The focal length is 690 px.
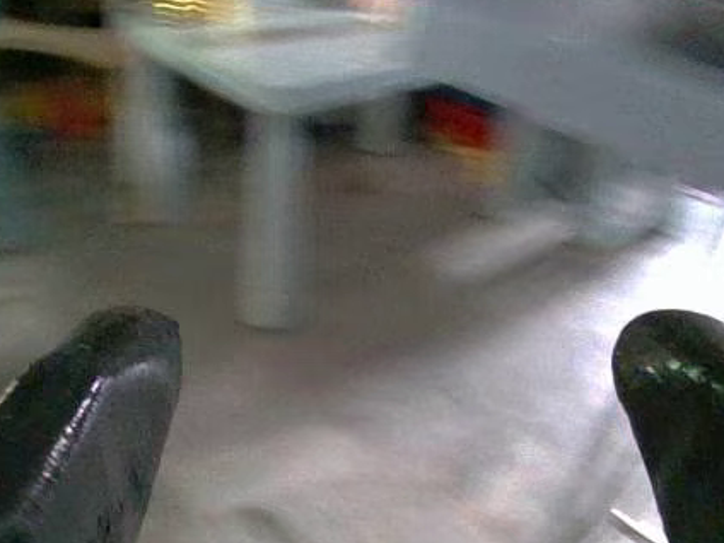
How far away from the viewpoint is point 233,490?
98.0cm

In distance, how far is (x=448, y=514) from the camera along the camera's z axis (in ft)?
3.21

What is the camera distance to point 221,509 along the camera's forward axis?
37.57 inches

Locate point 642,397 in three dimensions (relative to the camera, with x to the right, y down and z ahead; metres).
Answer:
(0.038, 0.017, 0.095)

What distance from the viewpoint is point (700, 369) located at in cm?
8.3

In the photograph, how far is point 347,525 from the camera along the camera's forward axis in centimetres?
95.2

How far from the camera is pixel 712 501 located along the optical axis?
0.08 meters

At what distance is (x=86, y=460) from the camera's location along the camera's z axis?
2.64 inches

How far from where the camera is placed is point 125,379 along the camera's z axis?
7.6 centimetres

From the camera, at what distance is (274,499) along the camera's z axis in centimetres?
97.6
